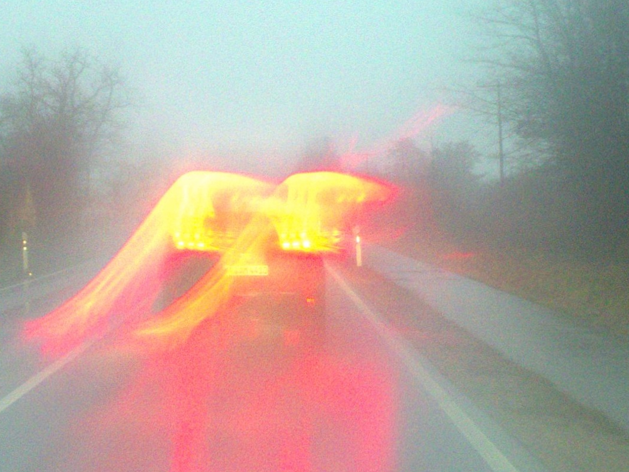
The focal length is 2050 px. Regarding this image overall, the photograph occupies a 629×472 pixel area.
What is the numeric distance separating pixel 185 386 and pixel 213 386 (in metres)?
0.28

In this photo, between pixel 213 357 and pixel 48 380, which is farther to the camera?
pixel 213 357

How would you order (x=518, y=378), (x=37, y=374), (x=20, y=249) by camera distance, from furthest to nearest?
(x=20, y=249)
(x=518, y=378)
(x=37, y=374)

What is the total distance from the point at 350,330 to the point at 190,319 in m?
1.63

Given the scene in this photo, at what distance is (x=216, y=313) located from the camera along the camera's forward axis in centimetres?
2074

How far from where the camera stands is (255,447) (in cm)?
2073

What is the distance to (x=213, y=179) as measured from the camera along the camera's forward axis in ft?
68.3

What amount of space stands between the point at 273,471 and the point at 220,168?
10.1ft

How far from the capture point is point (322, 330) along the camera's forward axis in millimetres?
20773

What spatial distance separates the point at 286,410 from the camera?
20715 millimetres

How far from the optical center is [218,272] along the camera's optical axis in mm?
20705

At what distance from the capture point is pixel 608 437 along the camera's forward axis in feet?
48.1

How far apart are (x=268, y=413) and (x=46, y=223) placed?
105 feet

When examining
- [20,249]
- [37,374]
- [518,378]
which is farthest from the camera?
[20,249]

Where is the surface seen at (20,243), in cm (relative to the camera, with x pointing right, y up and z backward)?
(-745, -18, -5181)

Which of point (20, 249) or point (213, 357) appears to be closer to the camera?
point (213, 357)

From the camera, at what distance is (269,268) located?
20.7 m

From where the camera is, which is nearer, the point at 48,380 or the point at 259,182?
the point at 48,380

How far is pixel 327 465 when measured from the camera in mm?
20857

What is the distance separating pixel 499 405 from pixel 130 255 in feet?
16.9

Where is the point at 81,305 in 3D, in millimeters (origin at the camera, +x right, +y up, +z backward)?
(-2359, -702, -20672)

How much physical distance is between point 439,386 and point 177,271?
411 centimetres

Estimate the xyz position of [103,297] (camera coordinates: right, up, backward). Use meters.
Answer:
(-2.14, -0.62, -20.74)
